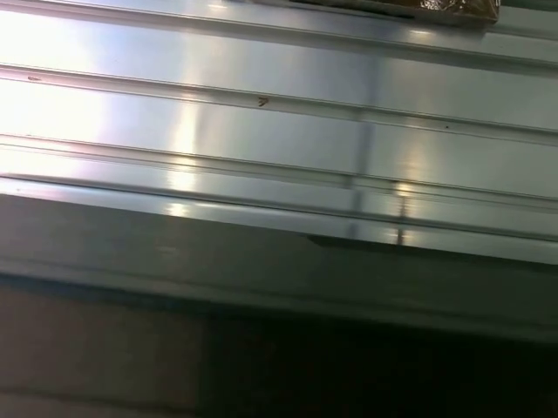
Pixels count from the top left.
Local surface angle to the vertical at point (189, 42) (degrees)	90
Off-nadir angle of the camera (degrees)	3
